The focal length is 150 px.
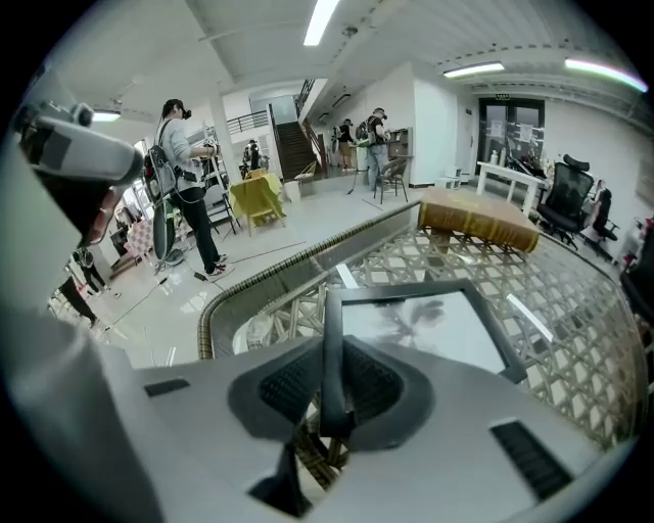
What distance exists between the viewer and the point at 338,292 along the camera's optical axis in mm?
139

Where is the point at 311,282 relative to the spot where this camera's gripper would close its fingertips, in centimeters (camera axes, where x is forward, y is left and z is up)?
(8.5, 2.1, 2.6)

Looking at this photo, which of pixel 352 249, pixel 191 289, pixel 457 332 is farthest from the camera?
pixel 191 289

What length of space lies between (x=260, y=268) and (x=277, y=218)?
130.2 cm

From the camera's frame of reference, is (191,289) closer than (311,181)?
Yes

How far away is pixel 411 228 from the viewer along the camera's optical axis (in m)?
0.277

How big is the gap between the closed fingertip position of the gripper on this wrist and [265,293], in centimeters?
12.4

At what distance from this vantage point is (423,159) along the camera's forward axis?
2.651 m

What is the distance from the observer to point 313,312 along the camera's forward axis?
157 millimetres

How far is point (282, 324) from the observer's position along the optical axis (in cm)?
15.1

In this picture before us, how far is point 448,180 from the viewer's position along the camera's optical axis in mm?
2562

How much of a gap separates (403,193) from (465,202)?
9.884ft

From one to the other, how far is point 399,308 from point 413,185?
3.715 m

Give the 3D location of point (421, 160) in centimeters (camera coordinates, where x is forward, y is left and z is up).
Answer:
(265.6, -186.0, 210.4)

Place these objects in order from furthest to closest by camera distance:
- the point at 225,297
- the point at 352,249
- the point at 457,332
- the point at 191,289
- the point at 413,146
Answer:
1. the point at 413,146
2. the point at 191,289
3. the point at 352,249
4. the point at 225,297
5. the point at 457,332

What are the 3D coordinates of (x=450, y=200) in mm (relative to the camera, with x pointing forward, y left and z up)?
(235, -217, 111)

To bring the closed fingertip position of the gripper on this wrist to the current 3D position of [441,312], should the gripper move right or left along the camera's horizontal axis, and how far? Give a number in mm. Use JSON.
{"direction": "right", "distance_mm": 104}

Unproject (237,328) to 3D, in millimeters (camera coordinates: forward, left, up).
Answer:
(178, 128, -91)

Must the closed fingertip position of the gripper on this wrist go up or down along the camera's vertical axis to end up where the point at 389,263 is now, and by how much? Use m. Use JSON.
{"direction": "up", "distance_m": 0.050}

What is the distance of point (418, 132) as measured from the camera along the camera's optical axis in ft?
7.572

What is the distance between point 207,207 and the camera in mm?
2028

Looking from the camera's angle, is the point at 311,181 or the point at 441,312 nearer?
the point at 441,312

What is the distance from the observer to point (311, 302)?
0.168m

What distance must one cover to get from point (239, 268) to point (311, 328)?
5.068ft

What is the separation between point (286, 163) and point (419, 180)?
15.940ft

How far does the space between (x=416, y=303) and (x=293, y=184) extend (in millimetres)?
3330
